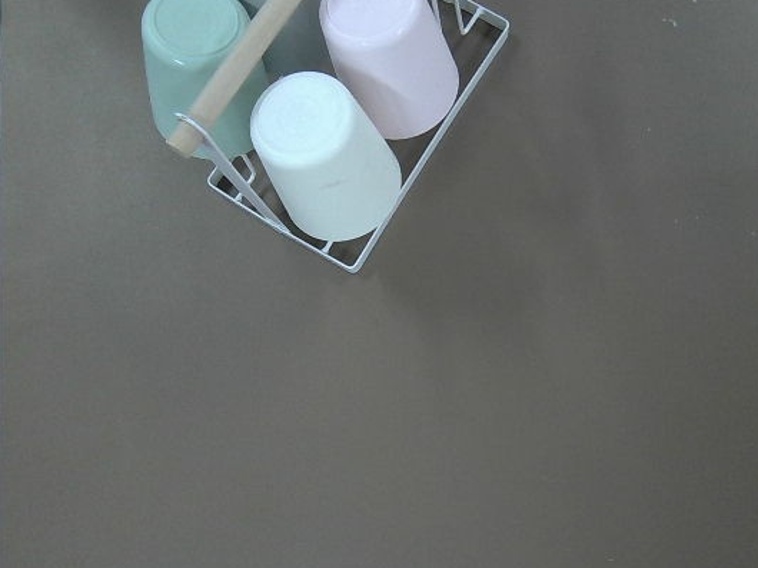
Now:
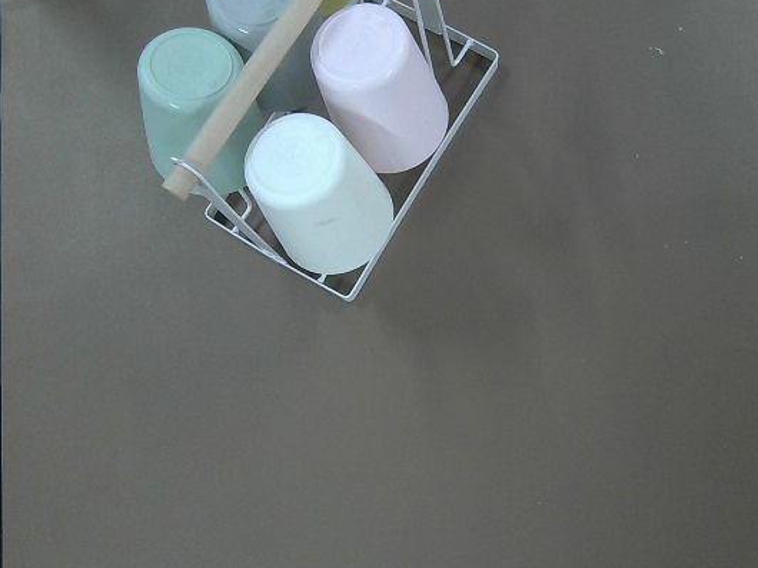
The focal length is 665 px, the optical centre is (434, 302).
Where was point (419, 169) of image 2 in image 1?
[428, 136]
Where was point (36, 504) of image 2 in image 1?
[33, 473]
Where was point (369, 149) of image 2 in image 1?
[378, 112]
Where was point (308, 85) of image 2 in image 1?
[315, 47]
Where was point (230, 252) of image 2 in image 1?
[233, 220]
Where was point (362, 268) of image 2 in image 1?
[369, 235]
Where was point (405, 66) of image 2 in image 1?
[416, 24]
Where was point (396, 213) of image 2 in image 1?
[404, 181]
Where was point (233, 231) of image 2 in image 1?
[237, 198]
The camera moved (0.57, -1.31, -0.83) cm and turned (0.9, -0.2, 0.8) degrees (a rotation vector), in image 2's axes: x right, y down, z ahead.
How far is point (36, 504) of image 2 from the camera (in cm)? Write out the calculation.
Match in image 1: (33, 473)
Lens distortion: small
With the camera's turn undone = (33, 473) rotated by (-0.9, 0.2, -0.8) degrees = (37, 489)
Disparity in y = 489 − 504 = -15 px
Pixels from centre = 489 − 302 = 187 px
Depth = (focal length × move down − pixels from centre × move ahead) / disparity = (665 × (-1.31) − 187 × (-0.83)) / (-15) = (-871.15 − (-155.21)) / (-15) = -715.94 / (-15) = 47.7 cm
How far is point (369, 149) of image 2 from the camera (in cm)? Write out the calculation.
Match in image 1: (378, 112)
Lens distortion: small
With the camera's turn undone = (378, 112) rotated by (-0.9, 0.2, -0.8) degrees = (378, 124)
Disparity in y = 124 − 149 = -25 px
Pixels from centre = 124 − 302 = -178 px
Depth = (focal length × move down − pixels from centre × move ahead) / disparity = (665 × (-1.31) − (-178) × (-0.83)) / (-25) = (-871.15 − 147.74) / (-25) = -1018.89 / (-25) = 40.8 cm
